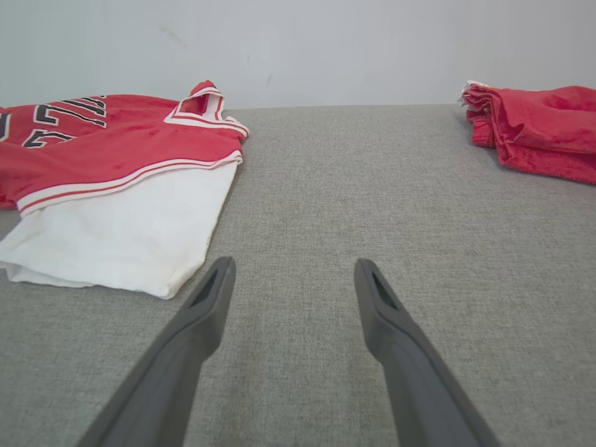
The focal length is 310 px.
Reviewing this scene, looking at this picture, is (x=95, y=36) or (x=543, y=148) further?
(x=95, y=36)

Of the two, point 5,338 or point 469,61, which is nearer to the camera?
point 5,338

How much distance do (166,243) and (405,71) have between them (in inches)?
21.35

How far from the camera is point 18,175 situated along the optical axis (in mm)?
224

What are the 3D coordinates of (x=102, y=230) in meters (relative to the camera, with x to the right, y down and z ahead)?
(-0.128, 0.005, 0.200)

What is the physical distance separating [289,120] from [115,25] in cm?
43.4

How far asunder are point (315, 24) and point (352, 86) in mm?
118

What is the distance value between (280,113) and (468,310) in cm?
29.9

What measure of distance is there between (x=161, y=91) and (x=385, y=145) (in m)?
0.502

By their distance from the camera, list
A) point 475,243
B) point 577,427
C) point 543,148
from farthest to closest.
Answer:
point 543,148, point 475,243, point 577,427

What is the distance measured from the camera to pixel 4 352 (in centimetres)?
14.4

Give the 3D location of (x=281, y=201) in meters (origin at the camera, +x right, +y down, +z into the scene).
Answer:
(-0.012, -0.016, 0.218)

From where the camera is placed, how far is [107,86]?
0.602 m

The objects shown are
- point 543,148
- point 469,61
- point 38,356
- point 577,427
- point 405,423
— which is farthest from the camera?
point 469,61

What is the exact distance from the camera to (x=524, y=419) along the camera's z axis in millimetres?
113

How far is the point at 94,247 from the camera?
0.189 metres

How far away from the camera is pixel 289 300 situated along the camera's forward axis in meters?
0.157

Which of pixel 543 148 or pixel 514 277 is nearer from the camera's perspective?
pixel 514 277

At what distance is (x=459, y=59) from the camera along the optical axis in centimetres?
54.4

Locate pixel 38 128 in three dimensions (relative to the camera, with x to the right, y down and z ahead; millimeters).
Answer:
(-252, -92, 297)

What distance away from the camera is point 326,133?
30.8 centimetres

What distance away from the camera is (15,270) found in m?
0.181

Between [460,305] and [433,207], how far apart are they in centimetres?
7.8
